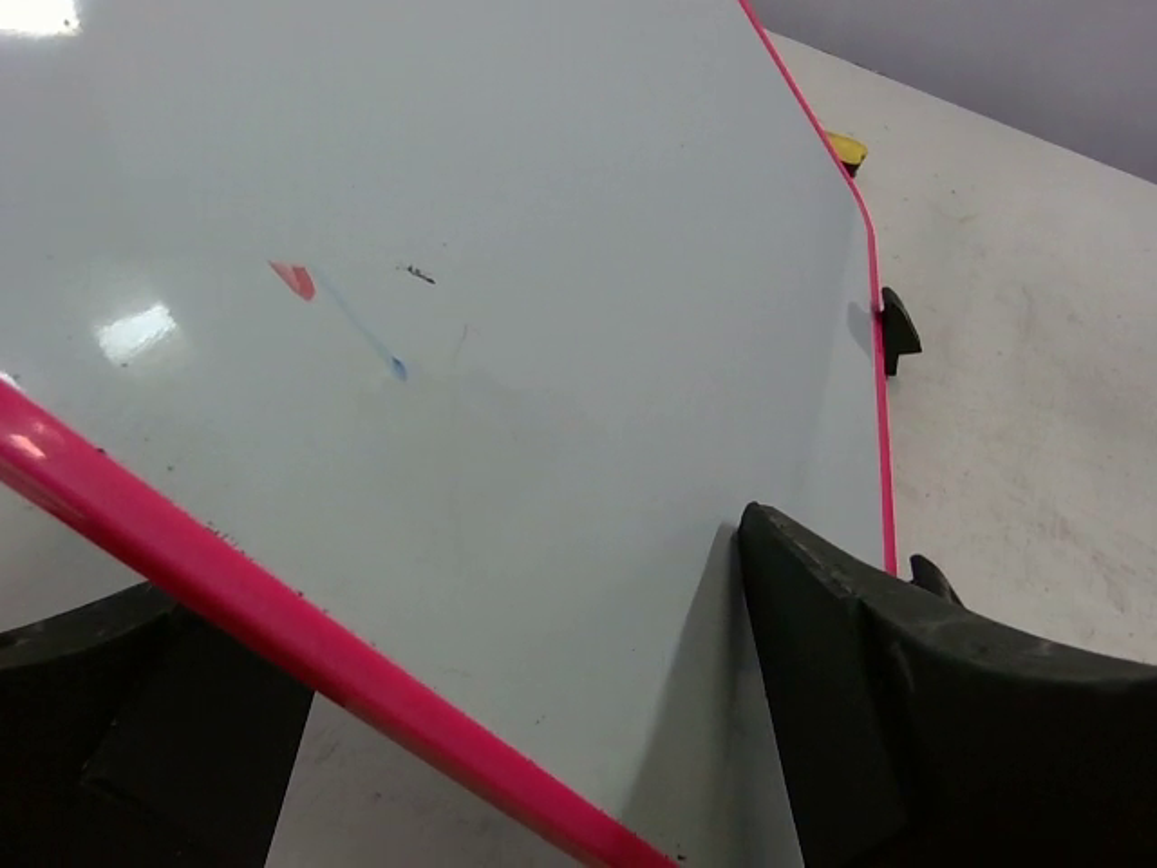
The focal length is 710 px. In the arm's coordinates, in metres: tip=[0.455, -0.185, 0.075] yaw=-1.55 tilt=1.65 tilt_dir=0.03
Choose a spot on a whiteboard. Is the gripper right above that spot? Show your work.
Whiteboard: at (543, 272)
Where the gripper would land: (539, 520)
Gap right in the image ~ -0.007 m
Gap up in the image ~ 0.024 m
Image right, in the arm's axes = (cos(yaw), sin(yaw)) = (cos(-1.55), sin(-1.55)) = (0.021, -1.000)
Image up, in the arm's axes = (-sin(yaw), cos(yaw)) = (1.000, 0.021)
Move = gap right * image right + gap up * image up = -0.007 * (0.021, -1.000) + 0.024 * (1.000, 0.021) = (0.024, 0.008) m
Goal = tip + move = (0.455, -0.185) + (0.024, 0.008) = (0.479, -0.177) m
Distance to move = sqrt(0.024**2 + 0.008**2) = 0.025 m
Lined up (within 0.02 m)? 0.025 >= 0.02, so no
